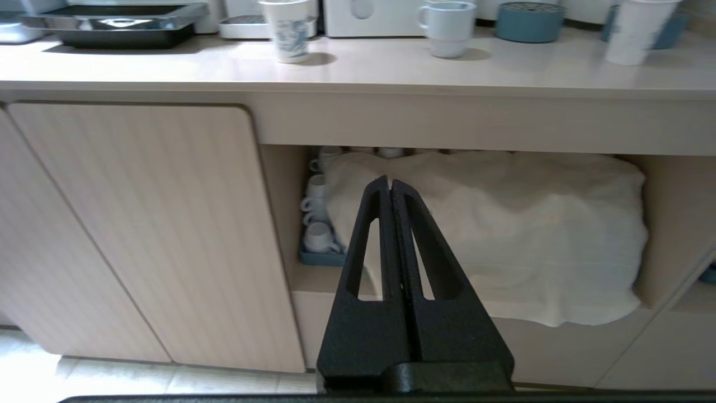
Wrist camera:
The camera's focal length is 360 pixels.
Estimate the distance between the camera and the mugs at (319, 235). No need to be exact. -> ~89 centimeters
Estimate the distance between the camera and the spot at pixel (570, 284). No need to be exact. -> ~80 centimeters
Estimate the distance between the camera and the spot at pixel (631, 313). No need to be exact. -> ~81 centimeters
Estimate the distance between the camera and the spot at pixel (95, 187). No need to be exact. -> ~69 centimeters
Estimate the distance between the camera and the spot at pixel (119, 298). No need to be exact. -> ~92 centimeters
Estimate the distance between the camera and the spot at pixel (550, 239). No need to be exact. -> ~78 centimeters
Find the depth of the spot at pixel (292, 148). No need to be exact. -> ~82 centimeters
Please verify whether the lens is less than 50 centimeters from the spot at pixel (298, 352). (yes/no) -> no
